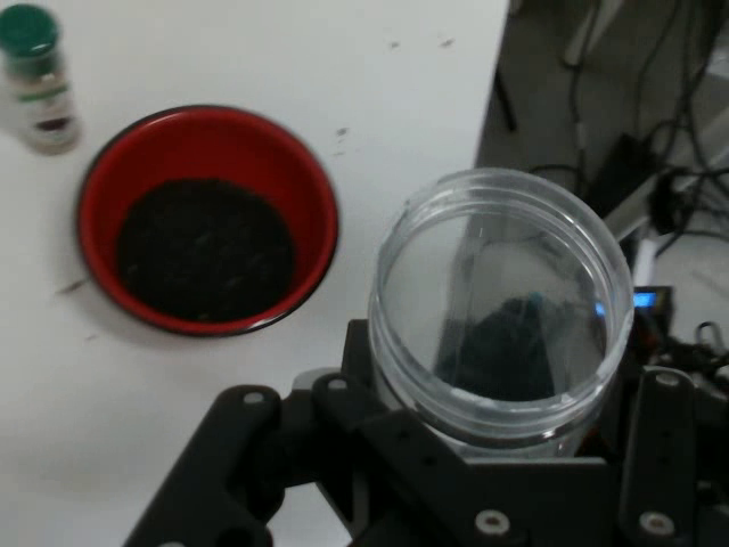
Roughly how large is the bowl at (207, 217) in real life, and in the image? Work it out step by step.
Actual span ≈ 14.9 cm
Edges: (78, 220), (337, 220)
Apparent span = 337 - 78 = 259 px
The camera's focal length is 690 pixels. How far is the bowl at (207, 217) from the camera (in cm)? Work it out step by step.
Distance from the camera = focal length × actual span / apparent span = 690 × 14.9 / 259 = 39.7 cm
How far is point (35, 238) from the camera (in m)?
0.445
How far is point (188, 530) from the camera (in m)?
0.102
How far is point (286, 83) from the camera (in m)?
0.533
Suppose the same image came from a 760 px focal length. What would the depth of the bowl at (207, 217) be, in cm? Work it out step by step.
Distance from the camera = focal length × actual span / apparent span = 760 × 14.9 / 259 = 43.7 cm
